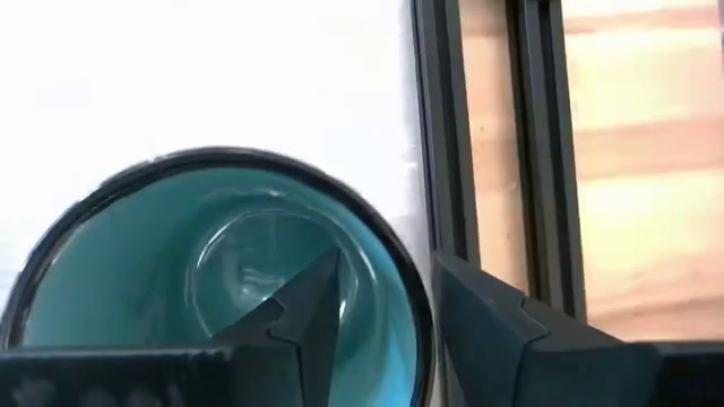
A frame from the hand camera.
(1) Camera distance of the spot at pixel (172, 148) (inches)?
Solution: I'd say 7.9 inches.
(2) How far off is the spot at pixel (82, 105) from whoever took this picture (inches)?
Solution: Around 7.7 inches.
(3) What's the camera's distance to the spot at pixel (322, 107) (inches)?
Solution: That's 8.1 inches.
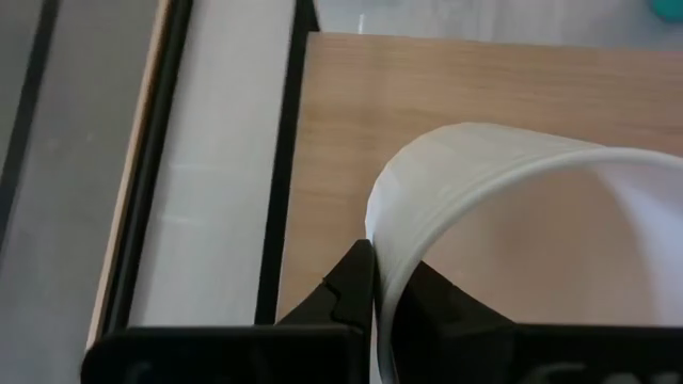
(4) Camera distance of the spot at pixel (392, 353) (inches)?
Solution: I'd say 3.3 inches.
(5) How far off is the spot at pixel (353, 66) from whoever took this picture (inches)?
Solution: Around 8.8 inches.
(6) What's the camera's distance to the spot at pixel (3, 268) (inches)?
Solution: That's 51.4 inches.
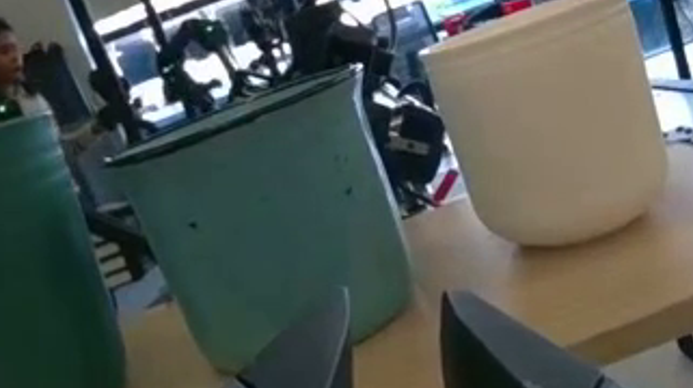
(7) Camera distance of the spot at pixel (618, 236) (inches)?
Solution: I'd say 10.9 inches.
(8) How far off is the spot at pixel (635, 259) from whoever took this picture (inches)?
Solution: Around 9.9 inches.
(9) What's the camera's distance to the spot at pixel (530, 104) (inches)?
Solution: That's 10.1 inches.
